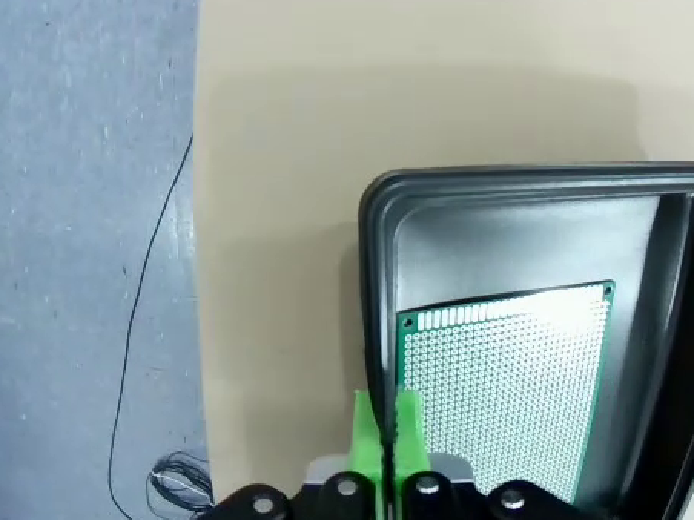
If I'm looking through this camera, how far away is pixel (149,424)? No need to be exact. 115cm or so.
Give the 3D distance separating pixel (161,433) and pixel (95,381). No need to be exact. 19cm or so.
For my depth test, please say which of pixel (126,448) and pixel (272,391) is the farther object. Pixel (126,448) is the more distant one.
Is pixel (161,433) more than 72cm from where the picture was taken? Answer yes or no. yes
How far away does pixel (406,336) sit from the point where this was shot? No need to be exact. Pixel (406,336) sits about 15cm away.
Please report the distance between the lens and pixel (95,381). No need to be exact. Looks like 109cm.
